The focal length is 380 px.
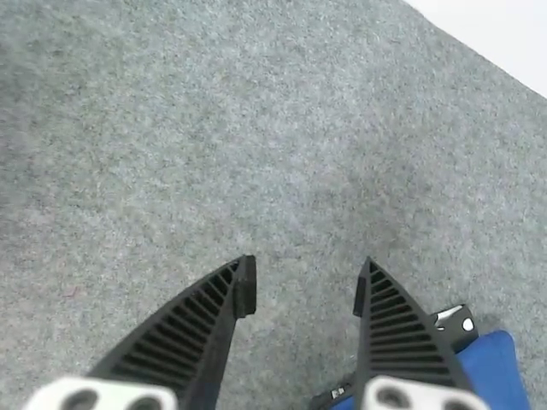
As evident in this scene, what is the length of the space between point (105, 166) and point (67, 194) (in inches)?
1.26

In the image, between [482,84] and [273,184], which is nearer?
[273,184]

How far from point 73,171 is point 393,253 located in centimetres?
26.4

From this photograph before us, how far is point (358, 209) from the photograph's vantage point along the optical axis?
13.12 inches

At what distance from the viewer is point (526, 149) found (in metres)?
0.386

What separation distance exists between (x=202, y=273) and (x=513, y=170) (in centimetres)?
31.3

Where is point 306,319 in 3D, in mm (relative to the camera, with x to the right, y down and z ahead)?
(20, 93, 314)

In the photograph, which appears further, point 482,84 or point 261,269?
point 482,84

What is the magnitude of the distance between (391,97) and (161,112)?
7.90 inches

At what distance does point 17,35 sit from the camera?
0.273 meters

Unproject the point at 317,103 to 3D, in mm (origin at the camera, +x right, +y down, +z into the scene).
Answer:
(31, -87, 330)

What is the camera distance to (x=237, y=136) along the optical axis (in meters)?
0.310

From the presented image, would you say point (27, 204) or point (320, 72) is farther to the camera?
point (320, 72)

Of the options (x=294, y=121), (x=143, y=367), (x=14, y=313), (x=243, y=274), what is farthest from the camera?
(x=294, y=121)

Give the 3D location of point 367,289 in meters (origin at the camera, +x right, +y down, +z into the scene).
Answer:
(0.026, 0.025, 0.115)

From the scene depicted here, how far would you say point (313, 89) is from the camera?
0.330 meters

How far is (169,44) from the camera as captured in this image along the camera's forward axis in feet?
0.987

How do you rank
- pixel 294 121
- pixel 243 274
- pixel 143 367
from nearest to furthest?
pixel 143 367, pixel 243 274, pixel 294 121

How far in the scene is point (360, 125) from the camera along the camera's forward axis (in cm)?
33.9

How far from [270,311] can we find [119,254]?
122 mm

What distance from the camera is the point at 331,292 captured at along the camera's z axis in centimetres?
32.1

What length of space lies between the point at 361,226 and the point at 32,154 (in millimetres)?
257

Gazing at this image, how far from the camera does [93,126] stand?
28.2 centimetres
